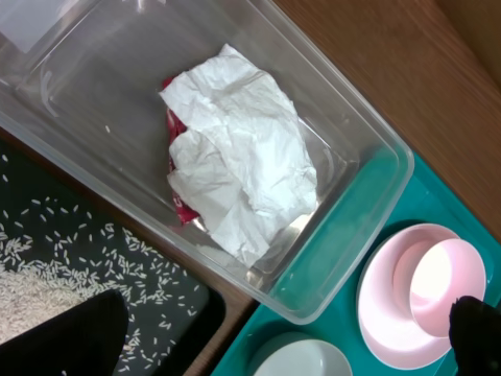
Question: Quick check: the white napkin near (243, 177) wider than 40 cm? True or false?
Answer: False.

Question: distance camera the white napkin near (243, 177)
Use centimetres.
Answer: 30.5 cm.

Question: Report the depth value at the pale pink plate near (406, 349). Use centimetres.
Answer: 44.4 cm.

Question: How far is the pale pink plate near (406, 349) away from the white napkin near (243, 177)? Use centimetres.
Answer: 32.6 cm.

